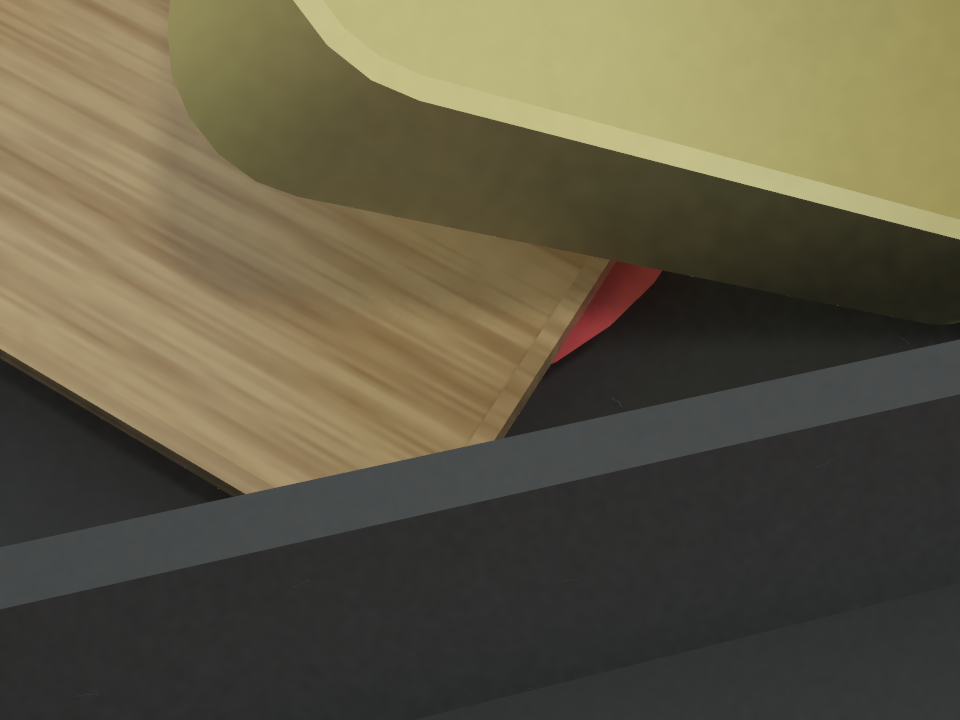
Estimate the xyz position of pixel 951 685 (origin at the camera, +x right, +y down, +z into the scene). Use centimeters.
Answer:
(14.4, 9.9, 37.1)

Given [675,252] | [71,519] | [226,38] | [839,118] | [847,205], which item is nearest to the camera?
[226,38]

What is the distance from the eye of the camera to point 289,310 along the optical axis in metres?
0.384

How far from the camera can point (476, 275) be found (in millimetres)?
391

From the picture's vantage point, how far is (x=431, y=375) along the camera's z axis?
0.374 meters

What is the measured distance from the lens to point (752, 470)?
0.766 ft

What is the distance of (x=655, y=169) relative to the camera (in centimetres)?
28.2

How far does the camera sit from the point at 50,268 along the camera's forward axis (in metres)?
0.389

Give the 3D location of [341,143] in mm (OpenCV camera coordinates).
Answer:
(-31, -48, 271)

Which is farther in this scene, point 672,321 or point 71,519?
point 672,321

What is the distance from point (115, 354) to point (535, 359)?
0.129 m

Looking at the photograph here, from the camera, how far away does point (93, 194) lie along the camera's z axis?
1.320ft

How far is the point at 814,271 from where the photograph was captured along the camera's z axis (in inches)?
14.10

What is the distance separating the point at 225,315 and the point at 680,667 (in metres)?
0.178

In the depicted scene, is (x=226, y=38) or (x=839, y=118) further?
(x=839, y=118)

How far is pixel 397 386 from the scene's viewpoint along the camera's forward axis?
37.2 centimetres

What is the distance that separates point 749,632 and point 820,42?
197mm

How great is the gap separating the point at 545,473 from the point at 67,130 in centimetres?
27.0

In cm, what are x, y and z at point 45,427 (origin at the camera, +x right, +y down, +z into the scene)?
(-14.1, 2.2, 39.4)

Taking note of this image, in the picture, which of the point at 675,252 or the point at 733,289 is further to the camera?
the point at 733,289

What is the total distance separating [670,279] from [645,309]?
0.016 meters

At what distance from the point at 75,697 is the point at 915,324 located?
305 millimetres

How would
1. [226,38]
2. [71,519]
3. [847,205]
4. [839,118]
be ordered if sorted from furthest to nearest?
[839,118], [71,519], [847,205], [226,38]
